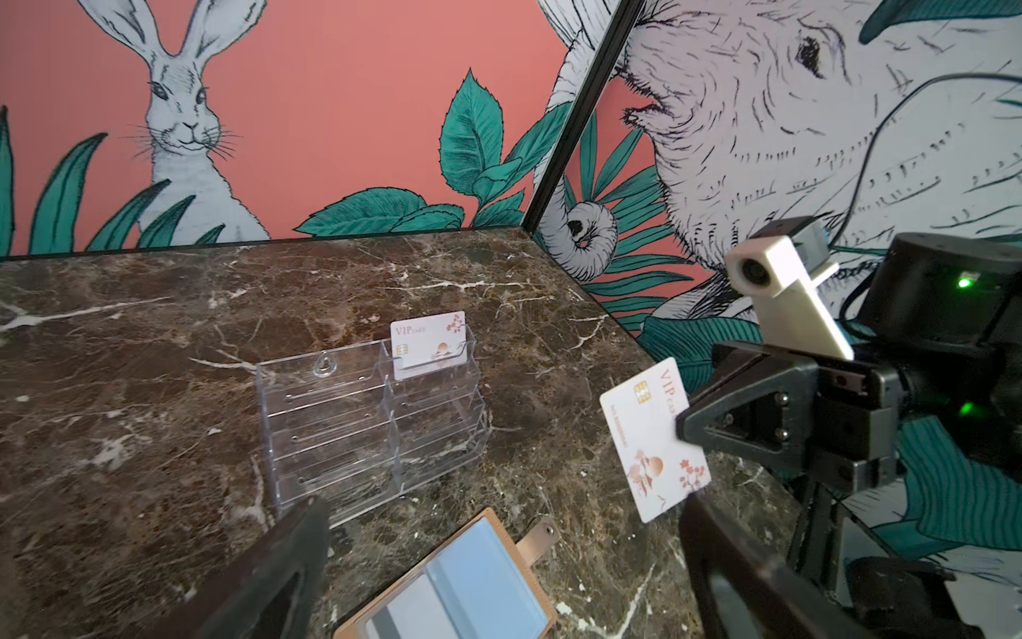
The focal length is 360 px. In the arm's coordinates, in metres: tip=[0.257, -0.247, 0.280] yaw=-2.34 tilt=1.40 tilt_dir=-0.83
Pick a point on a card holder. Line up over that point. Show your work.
Card holder: pixel (538, 545)
Going straight down, the gripper lands: below the image
Gap right in the image ~ 0.141 m
Gap up in the image ~ 0.109 m
Image right, in the arm's axes = (cos(yaw), sin(yaw)) = (cos(-2.34), sin(-2.34)) = (-0.696, -0.718)
Image up, in the arm's axes = (-sin(yaw), cos(yaw)) = (0.718, -0.696)
Move = gap right * image right + gap up * image up = 0.141 * (-0.696, -0.718) + 0.109 * (0.718, -0.696) = (-0.020, -0.177) m
Target = tip + move = (0.257, -0.247) + (-0.020, -0.177) = (0.237, -0.424) m
Length of the move = sqrt((-0.020)**2 + (-0.177)**2) = 0.178 m
Lined up already (within 0.02 m)? 0.178 >= 0.02, so no
